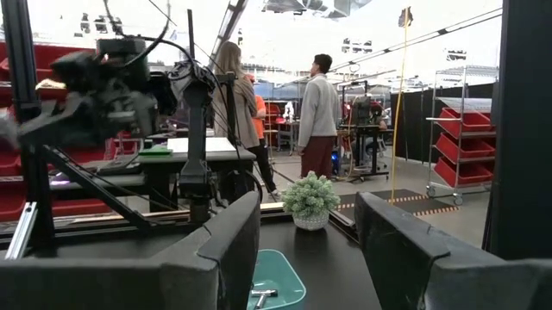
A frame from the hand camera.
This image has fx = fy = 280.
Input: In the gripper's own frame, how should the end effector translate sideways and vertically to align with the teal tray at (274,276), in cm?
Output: left 1.9 centimetres, down 30.5 centimetres
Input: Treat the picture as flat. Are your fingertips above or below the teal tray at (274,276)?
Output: above
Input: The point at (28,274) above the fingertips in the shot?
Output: no
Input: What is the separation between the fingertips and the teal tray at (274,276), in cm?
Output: 41.3 centimetres
